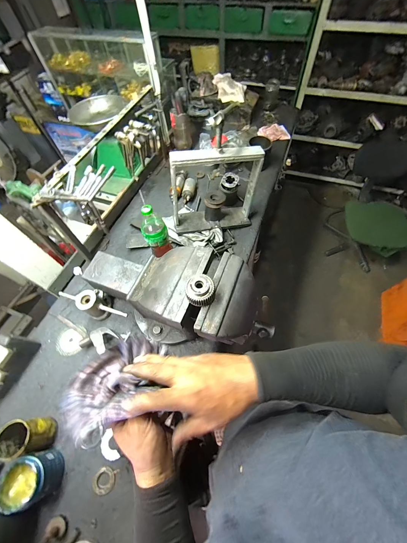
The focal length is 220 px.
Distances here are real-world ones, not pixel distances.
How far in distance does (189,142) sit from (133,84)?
1.220ft

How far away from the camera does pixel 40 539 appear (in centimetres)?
50.1

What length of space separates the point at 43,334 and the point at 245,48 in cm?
234.1

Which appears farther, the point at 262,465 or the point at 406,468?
the point at 262,465

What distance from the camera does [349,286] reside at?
171.4 centimetres

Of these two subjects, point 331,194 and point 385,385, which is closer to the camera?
point 385,385

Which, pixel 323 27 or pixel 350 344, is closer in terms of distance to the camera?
pixel 350 344

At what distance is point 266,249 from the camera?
1.724 m

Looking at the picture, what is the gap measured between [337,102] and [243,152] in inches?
63.00

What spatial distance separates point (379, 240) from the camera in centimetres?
158.5

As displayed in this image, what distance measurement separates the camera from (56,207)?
1.047m

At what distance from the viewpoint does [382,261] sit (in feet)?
5.638

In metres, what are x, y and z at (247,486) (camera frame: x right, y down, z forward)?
(0.053, 0.261, 0.272)

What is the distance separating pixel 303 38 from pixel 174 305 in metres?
2.059

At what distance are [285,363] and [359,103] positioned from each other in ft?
7.149

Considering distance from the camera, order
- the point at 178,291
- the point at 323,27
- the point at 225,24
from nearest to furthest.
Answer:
the point at 178,291 → the point at 323,27 → the point at 225,24

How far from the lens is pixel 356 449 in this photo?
0.220m

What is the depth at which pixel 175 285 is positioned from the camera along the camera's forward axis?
0.512 meters

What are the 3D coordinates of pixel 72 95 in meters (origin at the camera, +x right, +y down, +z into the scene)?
(-0.715, -0.953, 1.209)

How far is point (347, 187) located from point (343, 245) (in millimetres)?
623

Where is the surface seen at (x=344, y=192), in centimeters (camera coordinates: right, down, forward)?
(128.1, -72.1, 204.0)

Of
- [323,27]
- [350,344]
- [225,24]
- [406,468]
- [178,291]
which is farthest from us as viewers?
[225,24]

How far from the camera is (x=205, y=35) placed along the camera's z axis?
1.666m
